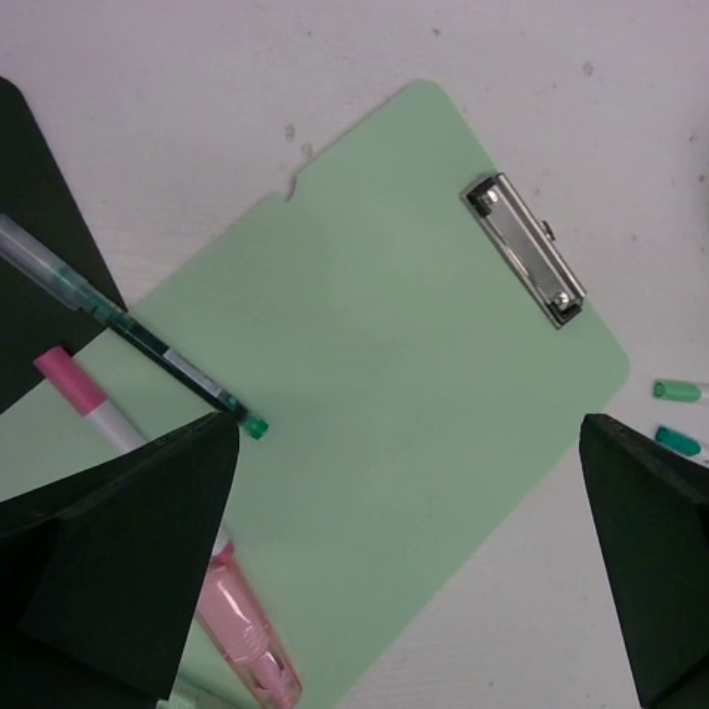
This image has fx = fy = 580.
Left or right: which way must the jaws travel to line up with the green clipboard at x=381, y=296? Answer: Left
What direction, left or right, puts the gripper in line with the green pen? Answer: Left
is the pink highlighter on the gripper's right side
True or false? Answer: False
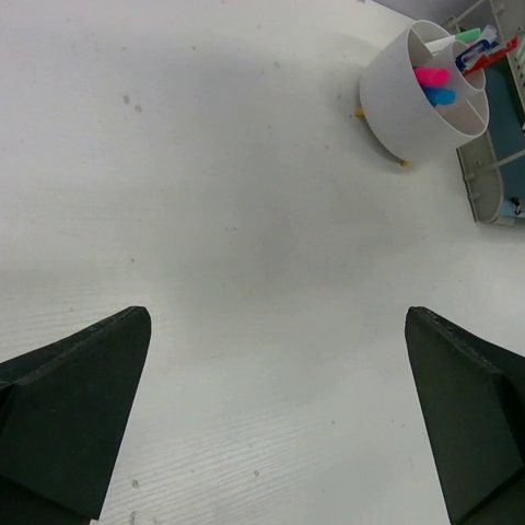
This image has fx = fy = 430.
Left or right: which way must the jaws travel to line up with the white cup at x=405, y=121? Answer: Right
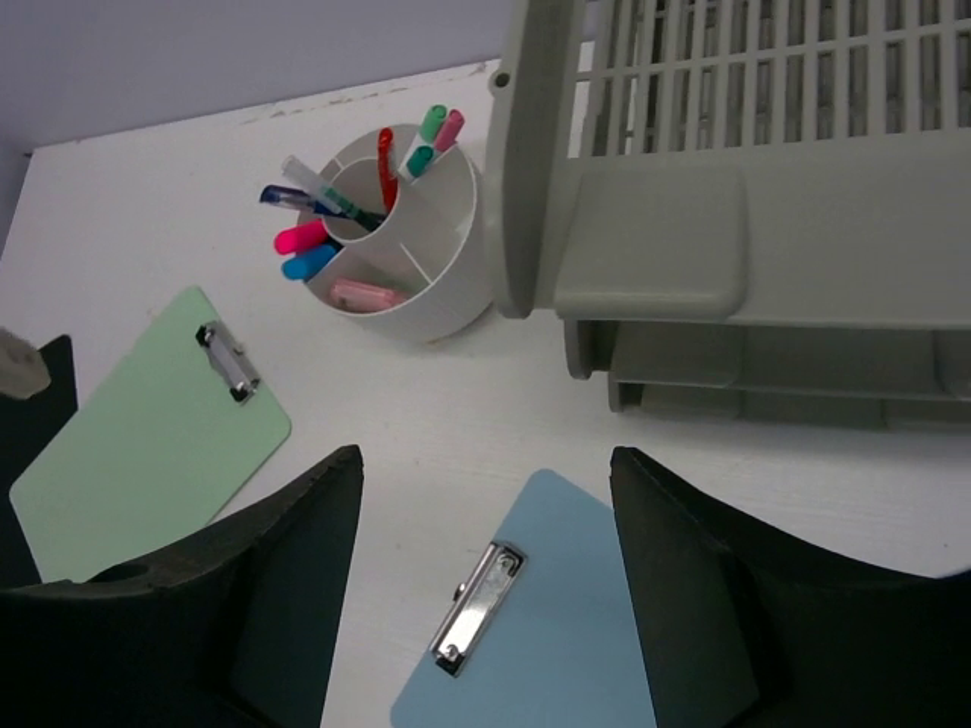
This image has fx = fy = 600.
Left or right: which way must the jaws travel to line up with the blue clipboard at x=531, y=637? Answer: Right
